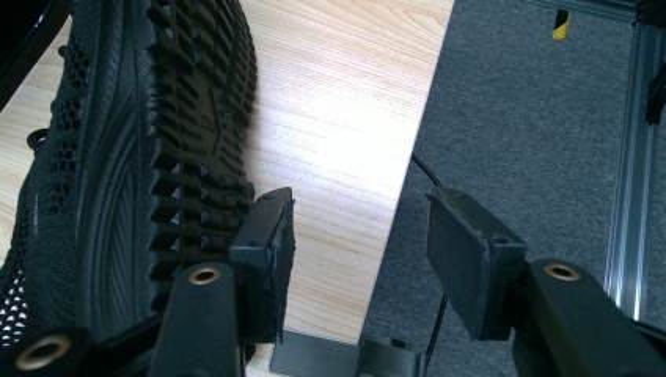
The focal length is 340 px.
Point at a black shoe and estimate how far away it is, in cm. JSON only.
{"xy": [137, 192], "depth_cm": 11.6}
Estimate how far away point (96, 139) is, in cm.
12.7
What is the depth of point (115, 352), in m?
0.06
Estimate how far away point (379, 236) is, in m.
0.20
